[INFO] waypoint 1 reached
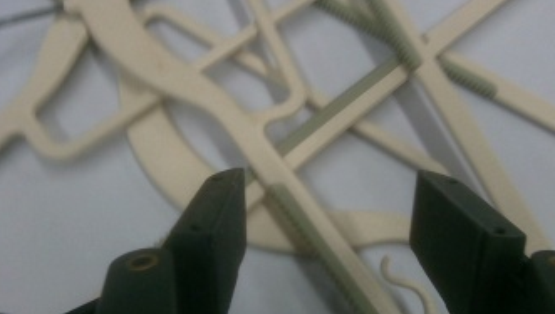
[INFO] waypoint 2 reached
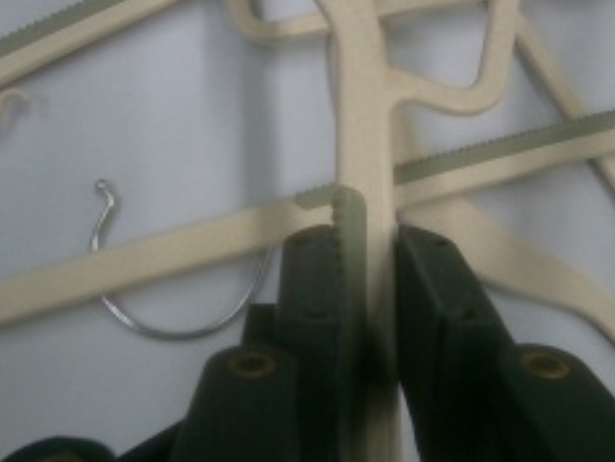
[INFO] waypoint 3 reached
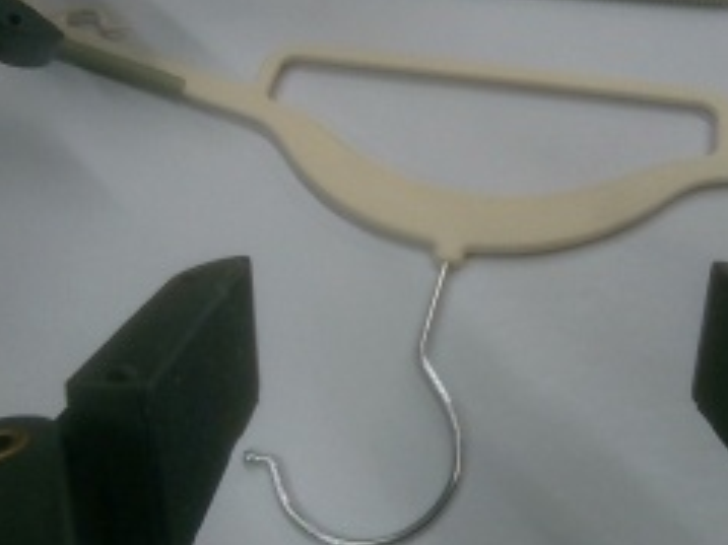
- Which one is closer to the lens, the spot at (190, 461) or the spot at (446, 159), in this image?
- The spot at (190, 461) is nearer.
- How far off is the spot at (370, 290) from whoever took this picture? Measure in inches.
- The spot at (370, 290) sits about 7.3 in away.
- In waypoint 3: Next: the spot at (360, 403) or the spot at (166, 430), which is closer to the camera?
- The spot at (166, 430) is nearer.
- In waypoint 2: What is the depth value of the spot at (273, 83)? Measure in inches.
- Close to 6.8 in.
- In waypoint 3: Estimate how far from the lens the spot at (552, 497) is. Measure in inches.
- Close to 6.0 in.
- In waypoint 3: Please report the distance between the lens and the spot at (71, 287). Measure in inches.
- Estimated at 7.9 in.
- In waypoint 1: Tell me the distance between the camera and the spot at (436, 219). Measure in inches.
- It's roughly 3.3 in from the lens.
